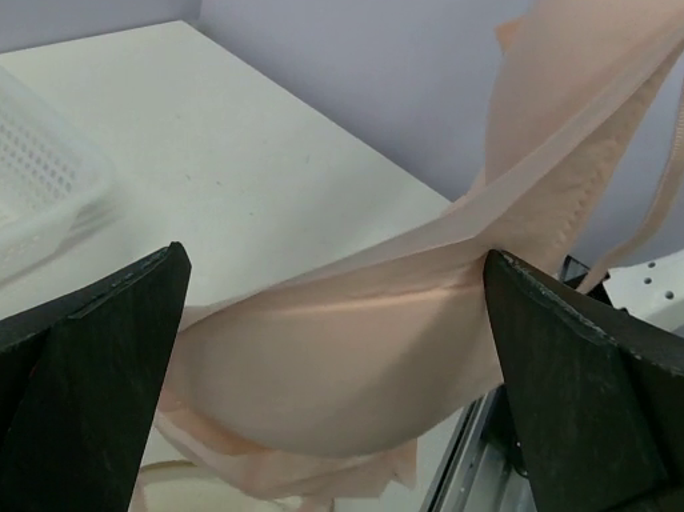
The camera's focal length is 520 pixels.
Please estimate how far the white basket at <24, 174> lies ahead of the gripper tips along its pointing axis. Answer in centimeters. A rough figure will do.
23 centimeters more.
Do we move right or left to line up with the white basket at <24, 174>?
left
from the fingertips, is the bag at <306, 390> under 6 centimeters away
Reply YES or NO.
YES
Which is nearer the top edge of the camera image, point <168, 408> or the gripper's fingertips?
The gripper's fingertips are nearer the top of the camera image than point <168, 408>.
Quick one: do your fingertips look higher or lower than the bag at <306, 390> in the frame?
In the frame, the fingertips appear higher than the bag at <306, 390>.
